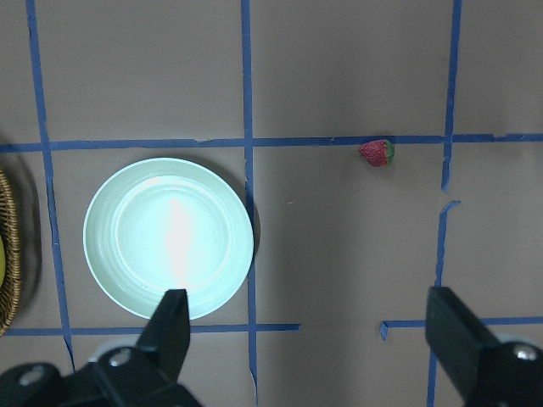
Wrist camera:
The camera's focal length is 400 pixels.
Along the gripper's pointing direction, how far is the fingertip plane from the strawberry?
Answer:
Close to 297 mm.
The gripper should point straight at the strawberry. How far must it move in each in-plane direction?
Answer:
92 mm to the right and 34 mm up in the end effector's frame.
